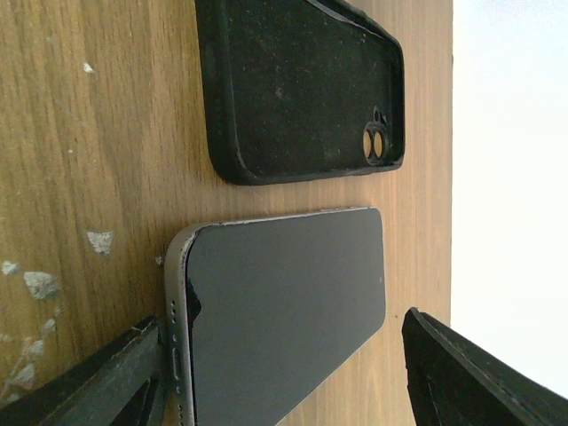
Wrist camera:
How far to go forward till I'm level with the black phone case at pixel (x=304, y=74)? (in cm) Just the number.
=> 8.0
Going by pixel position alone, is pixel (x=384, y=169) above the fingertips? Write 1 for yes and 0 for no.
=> 1
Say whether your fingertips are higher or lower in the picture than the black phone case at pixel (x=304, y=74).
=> lower
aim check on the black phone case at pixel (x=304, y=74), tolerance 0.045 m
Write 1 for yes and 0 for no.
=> 0
